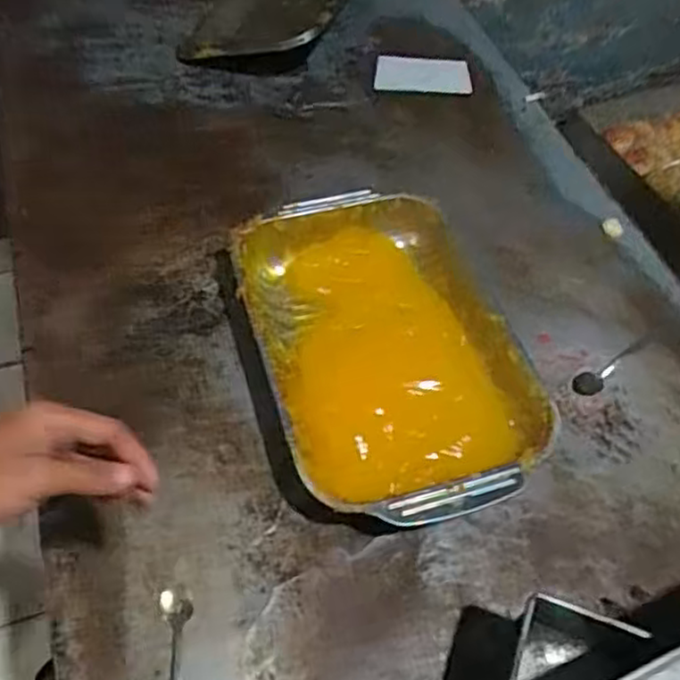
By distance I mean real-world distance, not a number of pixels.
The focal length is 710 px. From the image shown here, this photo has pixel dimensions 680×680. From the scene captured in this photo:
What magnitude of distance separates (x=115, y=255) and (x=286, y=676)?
0.552 metres

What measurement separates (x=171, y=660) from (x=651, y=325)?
0.652 metres

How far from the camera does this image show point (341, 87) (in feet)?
3.614

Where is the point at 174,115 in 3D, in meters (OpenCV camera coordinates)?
(-0.259, -0.351, 1.108)

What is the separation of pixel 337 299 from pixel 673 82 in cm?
162.9

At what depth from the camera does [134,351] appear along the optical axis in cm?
81.9

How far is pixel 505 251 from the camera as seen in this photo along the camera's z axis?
94.5 cm

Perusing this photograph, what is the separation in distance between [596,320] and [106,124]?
0.819 meters

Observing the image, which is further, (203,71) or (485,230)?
(203,71)

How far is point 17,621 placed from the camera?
1341 millimetres

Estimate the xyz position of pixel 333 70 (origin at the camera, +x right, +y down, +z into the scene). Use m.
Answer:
(-0.010, -0.423, 1.109)

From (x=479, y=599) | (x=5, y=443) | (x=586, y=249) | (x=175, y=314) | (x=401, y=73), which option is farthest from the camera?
(x=401, y=73)

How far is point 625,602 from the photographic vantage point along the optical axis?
0.673 metres

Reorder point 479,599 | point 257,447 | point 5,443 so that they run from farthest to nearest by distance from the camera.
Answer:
point 257,447
point 479,599
point 5,443

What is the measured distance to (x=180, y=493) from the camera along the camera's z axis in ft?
2.350

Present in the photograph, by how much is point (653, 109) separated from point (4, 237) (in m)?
1.792

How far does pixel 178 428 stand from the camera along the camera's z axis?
758 mm

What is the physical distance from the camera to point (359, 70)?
111.9 cm

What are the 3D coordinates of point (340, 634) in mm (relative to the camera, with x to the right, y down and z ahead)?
(0, 269, 647)

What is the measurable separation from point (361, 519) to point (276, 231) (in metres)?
0.372

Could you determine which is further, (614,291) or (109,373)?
(614,291)

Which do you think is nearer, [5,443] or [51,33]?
[5,443]

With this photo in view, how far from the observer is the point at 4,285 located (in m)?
1.738
